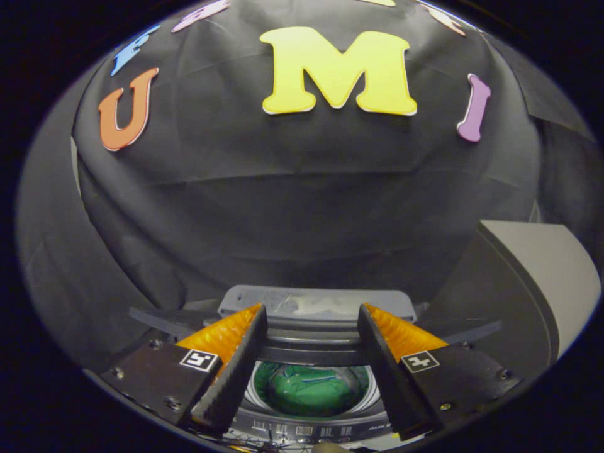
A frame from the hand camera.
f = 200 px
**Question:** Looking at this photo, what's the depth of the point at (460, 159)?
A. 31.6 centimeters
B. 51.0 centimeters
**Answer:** A

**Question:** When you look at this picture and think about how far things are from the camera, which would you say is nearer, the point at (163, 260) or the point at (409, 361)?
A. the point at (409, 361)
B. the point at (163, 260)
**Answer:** A

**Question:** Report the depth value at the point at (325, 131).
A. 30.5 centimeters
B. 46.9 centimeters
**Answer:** A

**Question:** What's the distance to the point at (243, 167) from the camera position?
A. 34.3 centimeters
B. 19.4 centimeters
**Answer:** A

